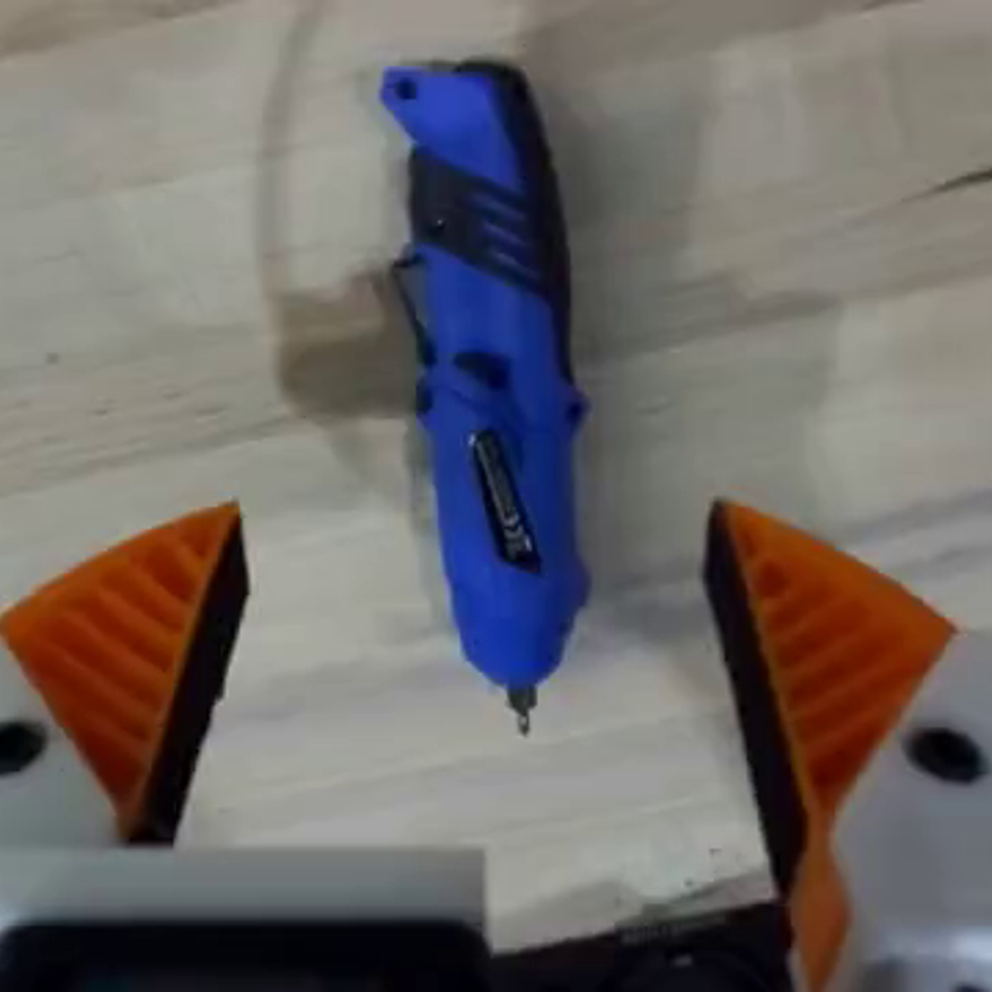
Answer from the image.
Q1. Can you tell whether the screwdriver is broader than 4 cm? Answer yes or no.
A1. yes

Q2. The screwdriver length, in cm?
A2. 21.5

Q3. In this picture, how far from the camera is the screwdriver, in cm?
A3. 31.0

